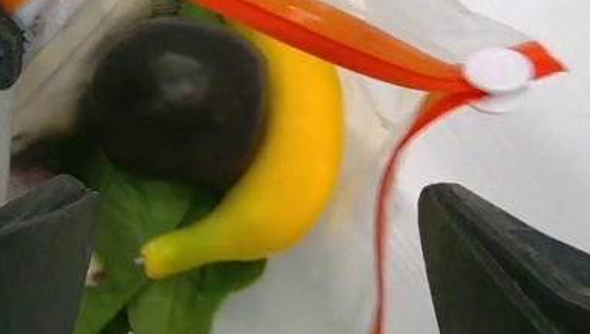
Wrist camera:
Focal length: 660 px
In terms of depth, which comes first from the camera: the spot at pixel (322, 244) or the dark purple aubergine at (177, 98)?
dark purple aubergine at (177, 98)
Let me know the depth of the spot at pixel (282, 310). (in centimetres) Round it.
33
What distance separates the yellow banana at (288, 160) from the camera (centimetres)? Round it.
24
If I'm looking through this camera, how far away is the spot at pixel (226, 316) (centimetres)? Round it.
33
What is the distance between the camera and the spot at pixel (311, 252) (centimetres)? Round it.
33
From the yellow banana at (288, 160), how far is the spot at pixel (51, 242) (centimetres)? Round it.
13
